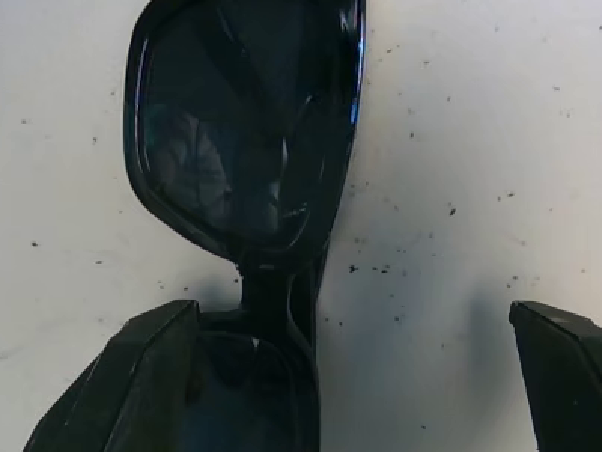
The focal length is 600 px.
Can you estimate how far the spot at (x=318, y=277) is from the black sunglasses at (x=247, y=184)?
3.3 cm.

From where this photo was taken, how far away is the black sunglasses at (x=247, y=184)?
12.6 cm.

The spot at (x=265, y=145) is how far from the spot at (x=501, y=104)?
5.8 cm.

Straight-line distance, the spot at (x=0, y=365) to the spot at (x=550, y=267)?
14.5 cm.

